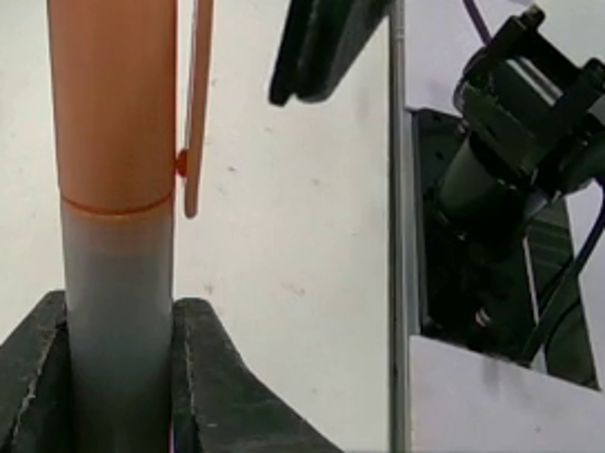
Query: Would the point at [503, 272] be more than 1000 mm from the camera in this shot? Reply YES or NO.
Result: NO.
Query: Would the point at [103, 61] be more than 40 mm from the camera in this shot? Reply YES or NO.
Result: YES.
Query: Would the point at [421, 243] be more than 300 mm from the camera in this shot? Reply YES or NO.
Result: YES.
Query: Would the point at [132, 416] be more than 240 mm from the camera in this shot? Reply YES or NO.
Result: NO.
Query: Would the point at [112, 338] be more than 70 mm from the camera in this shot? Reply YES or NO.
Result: YES.
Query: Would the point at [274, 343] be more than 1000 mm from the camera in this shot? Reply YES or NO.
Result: NO.
